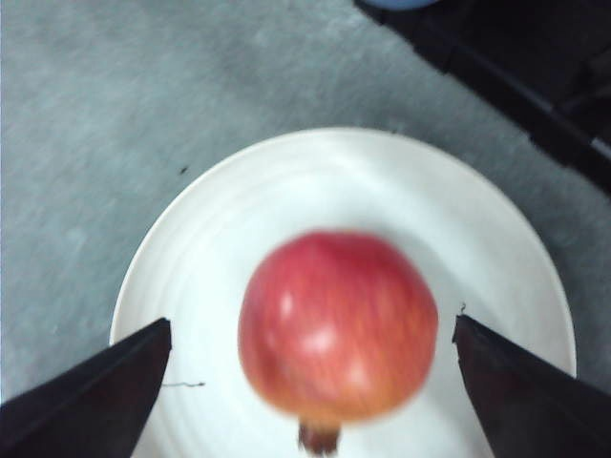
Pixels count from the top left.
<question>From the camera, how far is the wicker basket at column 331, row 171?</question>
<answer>There isn't a wicker basket in this view.</answer>
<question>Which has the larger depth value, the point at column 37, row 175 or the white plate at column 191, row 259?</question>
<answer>The point at column 37, row 175.</answer>
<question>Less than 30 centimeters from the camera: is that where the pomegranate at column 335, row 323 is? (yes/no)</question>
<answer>Yes.</answer>
